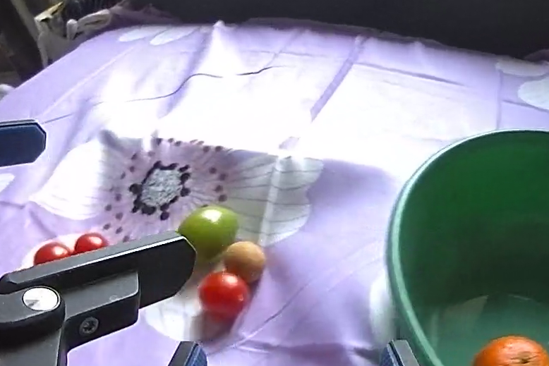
With a barrier placed midway between the cherry tomato at 50,246 and the red tomato at 222,294, which side of it in the image, left or right, would the arm reach to grab the red tomato at 222,294? Right
Which way would a fan aimed from the green fruit at 211,227 at the cherry tomato at 50,246 push the air, left or right as seen by the camera? Left
